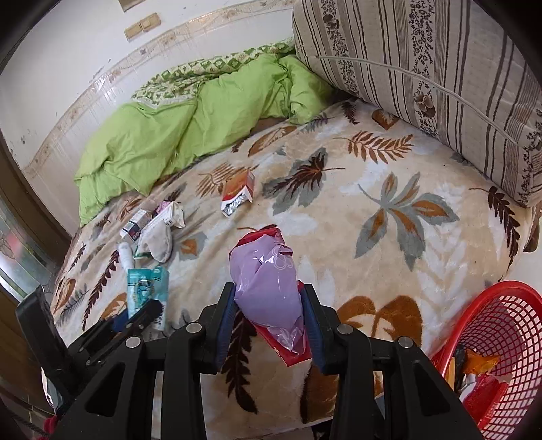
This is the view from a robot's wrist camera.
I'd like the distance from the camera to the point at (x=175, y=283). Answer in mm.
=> Approx. 276 millimeters.
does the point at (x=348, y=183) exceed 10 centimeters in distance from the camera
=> Yep.
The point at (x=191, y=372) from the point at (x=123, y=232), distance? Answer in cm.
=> Approx. 44.4 centimeters.
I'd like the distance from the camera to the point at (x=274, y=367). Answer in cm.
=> Approx. 16.3 centimeters.
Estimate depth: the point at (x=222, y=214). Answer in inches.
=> Approx. 14.0 inches.
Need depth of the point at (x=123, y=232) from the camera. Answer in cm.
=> Approx. 38.2 centimeters.
